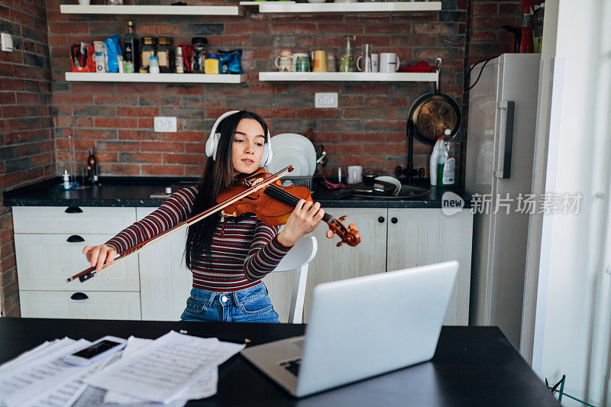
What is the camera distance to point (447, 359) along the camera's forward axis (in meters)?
1.13

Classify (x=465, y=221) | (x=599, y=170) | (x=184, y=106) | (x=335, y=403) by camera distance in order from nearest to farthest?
1. (x=335, y=403)
2. (x=599, y=170)
3. (x=465, y=221)
4. (x=184, y=106)

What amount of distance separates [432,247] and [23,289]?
6.68ft

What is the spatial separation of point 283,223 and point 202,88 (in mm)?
1792

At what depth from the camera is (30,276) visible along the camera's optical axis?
2691 millimetres

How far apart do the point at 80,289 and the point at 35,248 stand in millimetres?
292

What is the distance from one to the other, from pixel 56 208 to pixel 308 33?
5.28 ft

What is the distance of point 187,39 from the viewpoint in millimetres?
3061

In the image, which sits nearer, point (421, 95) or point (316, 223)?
point (316, 223)

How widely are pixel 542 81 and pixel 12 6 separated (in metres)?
2.48

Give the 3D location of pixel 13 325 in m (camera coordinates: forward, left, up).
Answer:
(1.29, 0.69, -0.29)

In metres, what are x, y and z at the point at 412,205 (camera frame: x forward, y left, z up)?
(2.60, -0.51, -0.01)

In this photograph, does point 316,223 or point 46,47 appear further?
point 46,47

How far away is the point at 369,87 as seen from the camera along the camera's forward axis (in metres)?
3.07

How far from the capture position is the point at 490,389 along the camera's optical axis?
1.00 meters

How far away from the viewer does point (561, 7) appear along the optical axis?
191cm

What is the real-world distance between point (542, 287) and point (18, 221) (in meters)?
2.38

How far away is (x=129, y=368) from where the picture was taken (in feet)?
3.43

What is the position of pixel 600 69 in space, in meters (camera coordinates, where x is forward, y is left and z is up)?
(1.93, -1.05, 0.47)

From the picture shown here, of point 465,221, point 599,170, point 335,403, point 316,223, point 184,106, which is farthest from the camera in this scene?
point 184,106

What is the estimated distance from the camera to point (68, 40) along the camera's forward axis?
122 inches

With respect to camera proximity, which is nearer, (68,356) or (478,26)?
(68,356)

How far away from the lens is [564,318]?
2.13 metres
